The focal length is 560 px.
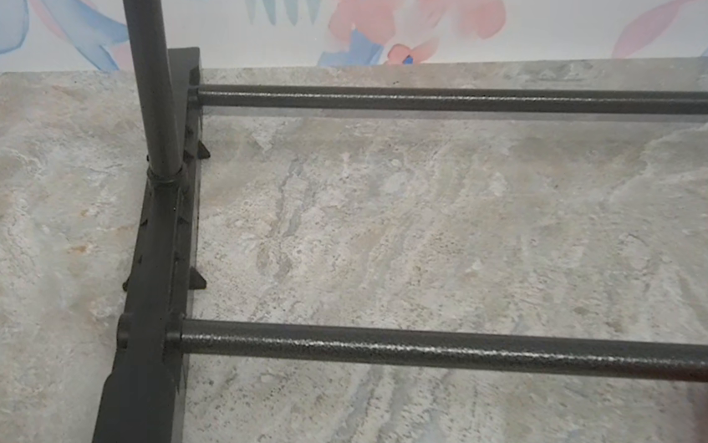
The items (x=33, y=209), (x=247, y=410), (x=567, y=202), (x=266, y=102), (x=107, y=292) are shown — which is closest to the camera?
(x=247, y=410)

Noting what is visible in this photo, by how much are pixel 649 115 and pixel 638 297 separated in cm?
16.6

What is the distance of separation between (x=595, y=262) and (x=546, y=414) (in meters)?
0.095

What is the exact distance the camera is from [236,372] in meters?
0.222

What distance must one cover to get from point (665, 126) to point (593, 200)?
10.1cm

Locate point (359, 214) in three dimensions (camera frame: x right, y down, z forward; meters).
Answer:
(0.000, -0.003, 0.306)

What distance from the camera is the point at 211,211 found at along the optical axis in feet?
0.963

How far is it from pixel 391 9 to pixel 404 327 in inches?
10.97

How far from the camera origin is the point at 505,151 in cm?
36.5

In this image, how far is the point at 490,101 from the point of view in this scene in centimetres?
38.5

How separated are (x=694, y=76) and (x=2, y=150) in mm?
476

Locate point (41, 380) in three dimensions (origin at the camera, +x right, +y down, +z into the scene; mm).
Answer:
(-127, 61, 204)

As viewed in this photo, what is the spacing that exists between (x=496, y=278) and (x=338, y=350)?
0.098 metres

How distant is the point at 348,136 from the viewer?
361mm

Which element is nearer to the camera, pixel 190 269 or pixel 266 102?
pixel 190 269

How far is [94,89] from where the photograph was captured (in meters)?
0.377

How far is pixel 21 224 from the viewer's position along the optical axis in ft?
0.878

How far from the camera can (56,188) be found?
0.958 ft

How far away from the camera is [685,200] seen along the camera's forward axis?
348 mm

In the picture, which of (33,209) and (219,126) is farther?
(219,126)

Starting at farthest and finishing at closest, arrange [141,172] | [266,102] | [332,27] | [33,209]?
[332,27] → [266,102] → [141,172] → [33,209]

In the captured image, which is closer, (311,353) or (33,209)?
(311,353)

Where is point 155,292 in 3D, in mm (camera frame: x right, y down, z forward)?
(-81, 27, 215)
